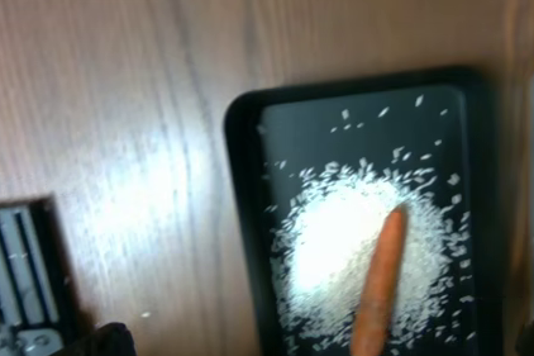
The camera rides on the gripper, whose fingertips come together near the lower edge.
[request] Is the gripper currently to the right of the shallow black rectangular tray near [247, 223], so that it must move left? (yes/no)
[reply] Yes
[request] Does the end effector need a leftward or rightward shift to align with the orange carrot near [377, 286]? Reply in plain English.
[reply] For alignment with the orange carrot near [377, 286], the direction of travel is right.
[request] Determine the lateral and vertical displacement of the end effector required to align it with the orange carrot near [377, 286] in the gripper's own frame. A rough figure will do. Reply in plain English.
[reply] The in-plane displacement from the gripper axis to the orange carrot near [377, 286] amounts to 4 centimetres right and 14 centimetres down.
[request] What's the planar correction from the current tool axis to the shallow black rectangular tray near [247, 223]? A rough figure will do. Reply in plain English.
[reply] To line the gripper up with the shallow black rectangular tray near [247, 223] in its own frame, it should move 6 centimetres left and 9 centimetres down.
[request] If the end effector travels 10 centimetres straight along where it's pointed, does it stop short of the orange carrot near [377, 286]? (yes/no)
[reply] Yes
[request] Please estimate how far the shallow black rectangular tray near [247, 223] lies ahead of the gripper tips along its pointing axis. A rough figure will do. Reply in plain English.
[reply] The shallow black rectangular tray near [247, 223] lies ahead of the gripper tips, along the gripper axis, by 21 centimetres.
